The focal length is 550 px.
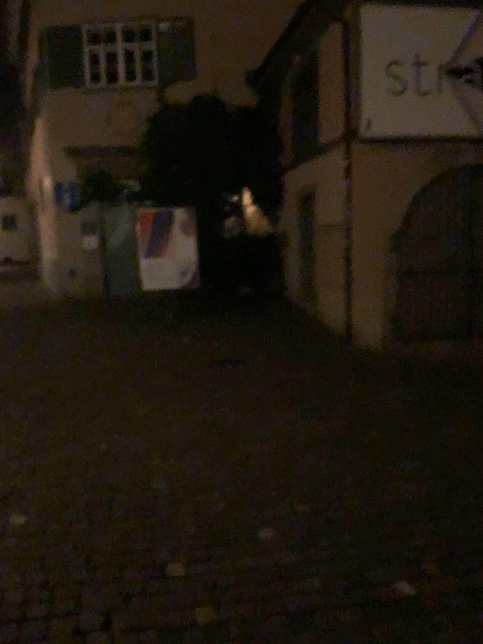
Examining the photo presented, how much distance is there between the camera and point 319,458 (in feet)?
13.0

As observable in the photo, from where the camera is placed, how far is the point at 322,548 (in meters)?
2.80

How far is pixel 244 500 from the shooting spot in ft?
10.7

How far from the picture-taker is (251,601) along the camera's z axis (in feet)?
7.76

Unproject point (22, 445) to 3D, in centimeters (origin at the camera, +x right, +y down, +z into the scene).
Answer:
(-158, 95, 396)

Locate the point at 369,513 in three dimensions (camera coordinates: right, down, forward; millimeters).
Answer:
(751, 1151, 3170)

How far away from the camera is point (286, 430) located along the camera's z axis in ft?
14.7

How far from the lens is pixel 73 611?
2.23m

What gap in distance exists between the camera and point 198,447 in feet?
13.3

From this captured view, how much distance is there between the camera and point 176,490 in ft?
11.0

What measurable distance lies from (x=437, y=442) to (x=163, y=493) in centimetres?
226

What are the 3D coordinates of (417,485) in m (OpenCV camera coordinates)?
(1.15, 1.11, 3.55)

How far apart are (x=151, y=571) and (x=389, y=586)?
1.11 metres

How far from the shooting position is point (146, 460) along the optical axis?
12.4ft

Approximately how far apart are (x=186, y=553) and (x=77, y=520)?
66 cm
